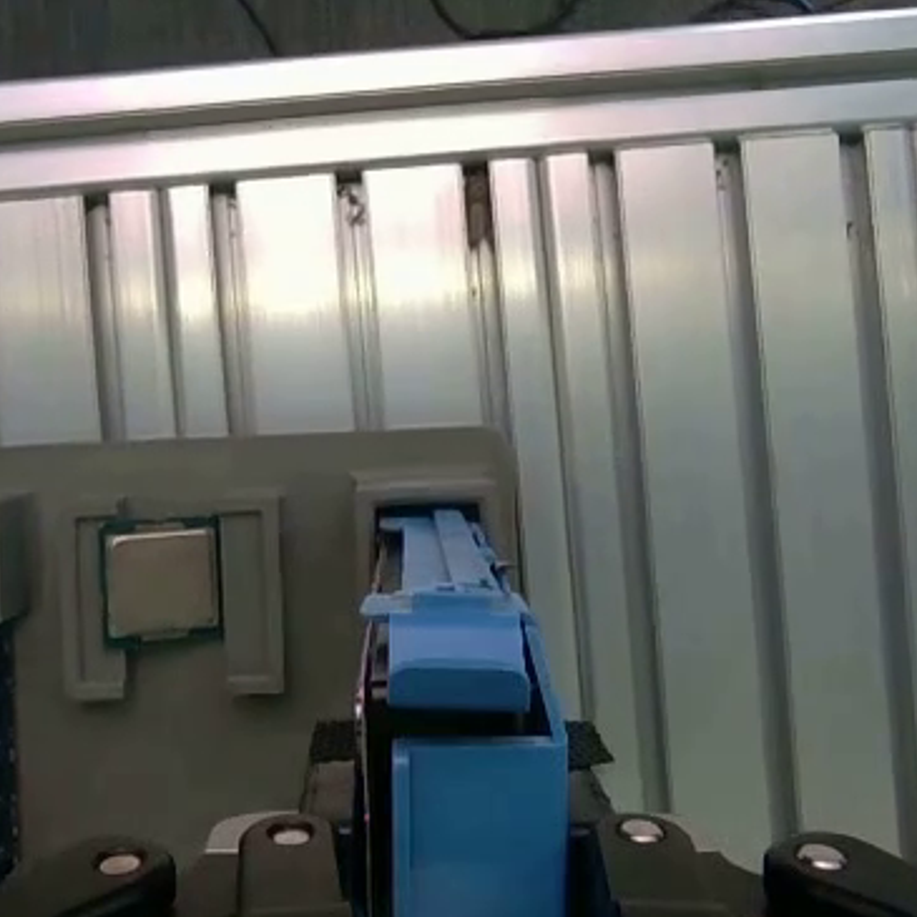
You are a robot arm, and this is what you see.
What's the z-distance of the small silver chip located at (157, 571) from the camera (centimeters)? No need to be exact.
29 cm.
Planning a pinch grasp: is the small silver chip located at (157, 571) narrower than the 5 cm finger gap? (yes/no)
Yes.
